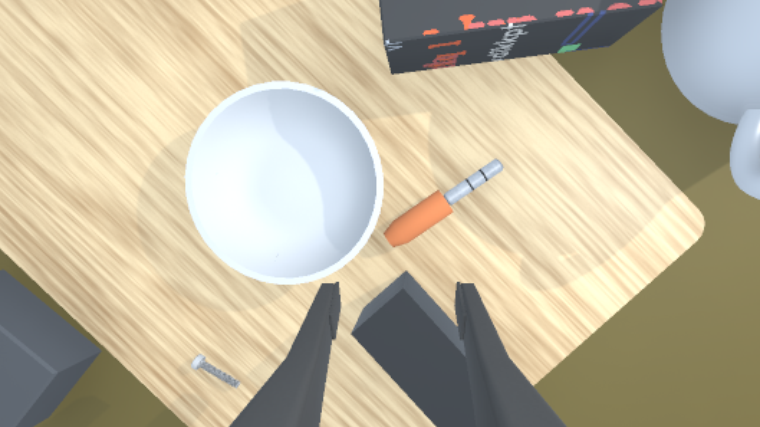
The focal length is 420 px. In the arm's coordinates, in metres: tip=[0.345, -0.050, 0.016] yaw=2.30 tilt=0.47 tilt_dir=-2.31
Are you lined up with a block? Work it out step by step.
Block: pixel (423, 358)
Spot straight below the gripper: (406, 254)
Error right in the picture ≈ 0.008 m
Error up in the picture ≈ -0.037 m
Picture right, in the arm's axes = (cos(yaw), sin(yaw)) = (cos(2.30), sin(2.30)) = (-0.666, 0.746)
Picture up, in the arm's axes = (-sin(yaw), cos(yaw)) = (-0.746, -0.666)
Move = error right × picture right + error up × picture up = 0.008 × (-0.666, 0.746) + (-0.037) × (-0.746, -0.666) = (0.022, 0.031) m
Goal = tip + move = (0.345, -0.050) + (0.022, 0.031) = (0.367, -0.019) m
Length of the move = √(0.022² + 0.031²) = 0.038 m
Lined up (within 0.02 m)? 0.038 ≥ 0.02, so no
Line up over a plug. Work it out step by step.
Plug: pixel (436, 207)
Spot straight below the gripper: (406, 254)
Error right in the picture ≈ 0.014 m
Error up in the picture ≈ 0.023 m
Picture right, in the arm's axes = (cos(yaw), sin(yaw)) = (cos(2.30), sin(2.30)) = (-0.666, 0.746)
Picture up, in the arm's axes = (-sin(yaw), cos(yaw)) = (-0.746, -0.666)
Move = error right × picture right + error up × picture up = 0.014 × (-0.666, 0.746) + 0.023 × (-0.746, -0.666) = (-0.026, -0.005) m
Goal = tip + move = (0.345, -0.050) + (-0.026, -0.005) = (0.319, -0.055) m
Length of the move = √((-0.026)² + (-0.005)²) = 0.026 m
Lined up already (within 0.02 m)? 0.026 ≥ 0.02, so no
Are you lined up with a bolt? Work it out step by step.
Bolt: pixel (213, 371)
Spot straight below the gripper: (406, 254)
Error right in the picture ≈ -0.097 m
Error up in the picture ≈ -0.059 m
Picture right, in the arm's axes = (cos(yaw), sin(yaw)) = (cos(2.30), sin(2.30)) = (-0.666, 0.746)
Picture up, in the arm's axes = (-sin(yaw), cos(yaw)) = (-0.746, -0.666)
Move = error right × picture right + error up × picture up = -0.097 × (-0.666, 0.746) + (-0.059) × (-0.746, -0.666) = (0.109, -0.033) m
Goal = tip + move = (0.345, -0.050) + (0.109, -0.033) = (0.454, -0.083) m
Length of the move = √(0.109² + (-0.033)²) = 0.114 m
Lined up (within 0.02 m)? 0.114 ≥ 0.02, so no
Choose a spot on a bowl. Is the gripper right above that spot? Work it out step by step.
Bowl: pixel (283, 183)
Spot straight below the gripper: (406, 254)
Error right in the picture ≈ -0.059 m
Error up in the picture ≈ 0.035 m
Picture right, in the arm's axes = (cos(yaw), sin(yaw)) = (cos(2.30), sin(2.30)) = (-0.666, 0.746)
Picture up, in the arm's axes = (-sin(yaw), cos(yaw)) = (-0.746, -0.666)
Move = error right × picture right + error up × picture up = -0.059 × (-0.666, 0.746) + 0.035 × (-0.746, -0.666) = (0.013, -0.067) m
Goal = tip + move = (0.345, -0.050) + (0.013, -0.067) = (0.358, -0.117) m
Length of the move = √(0.013² + (-0.067)²) = 0.068 m
Lined up (within 0.02 m)? 0.068 ≥ 0.02, so no
